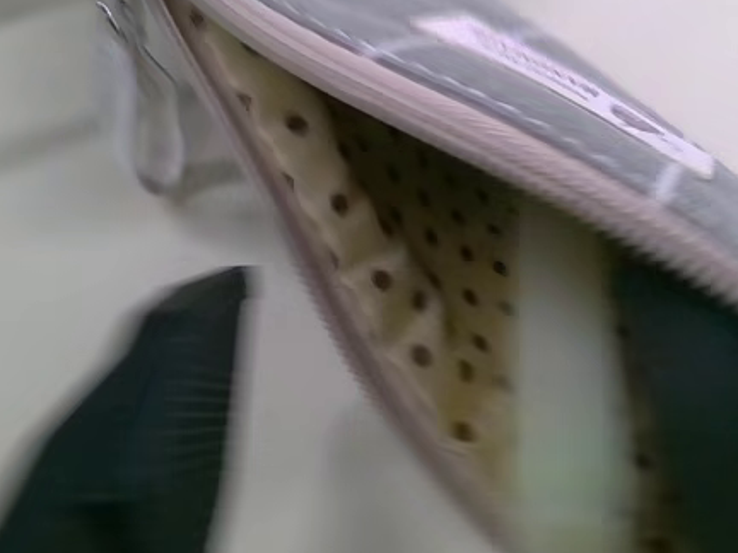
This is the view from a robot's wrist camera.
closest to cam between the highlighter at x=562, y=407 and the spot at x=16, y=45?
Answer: the highlighter at x=562, y=407
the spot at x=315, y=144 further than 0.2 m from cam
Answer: no
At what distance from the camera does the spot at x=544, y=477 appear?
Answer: 0.092 m
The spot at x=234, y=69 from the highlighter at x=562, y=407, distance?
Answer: 0.068 m
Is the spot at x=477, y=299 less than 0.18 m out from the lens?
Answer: yes
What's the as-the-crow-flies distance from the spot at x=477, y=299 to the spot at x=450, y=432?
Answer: 0.020 m
